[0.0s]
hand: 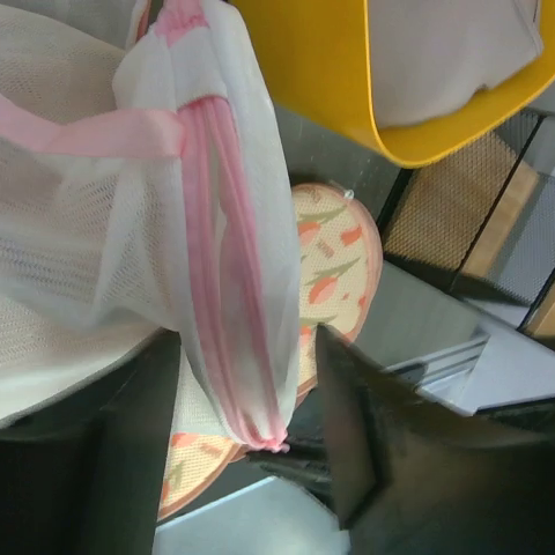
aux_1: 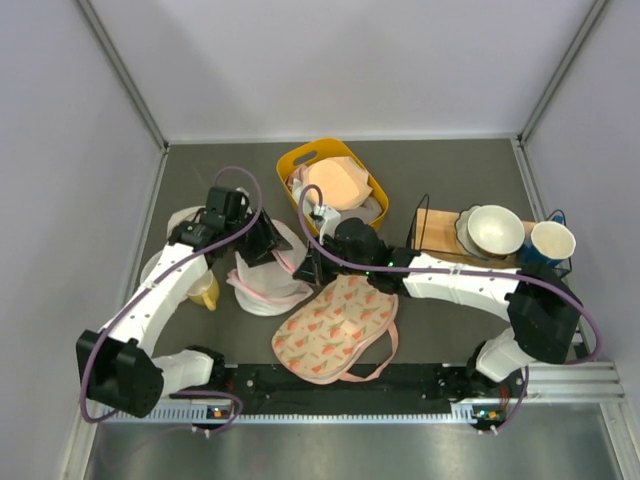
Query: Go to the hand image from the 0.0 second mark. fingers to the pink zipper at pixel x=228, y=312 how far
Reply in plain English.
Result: Measured from the fingertips, the pink zipper at pixel x=228, y=312 is 20 mm away.
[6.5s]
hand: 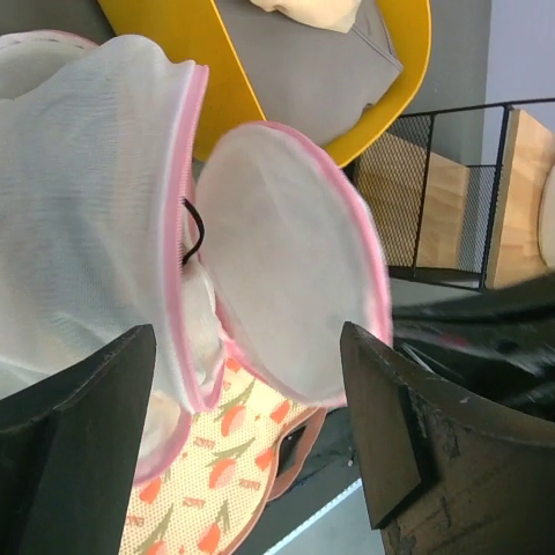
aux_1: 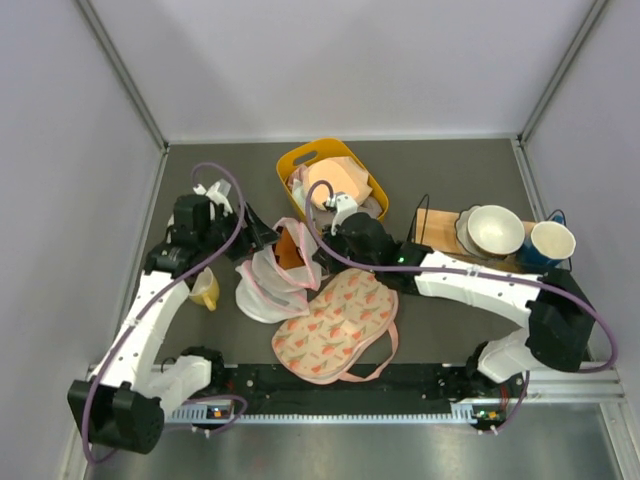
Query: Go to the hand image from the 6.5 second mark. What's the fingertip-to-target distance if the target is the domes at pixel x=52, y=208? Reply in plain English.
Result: The distance separating the domes at pixel x=52, y=208 from the fingertips is 95 mm.
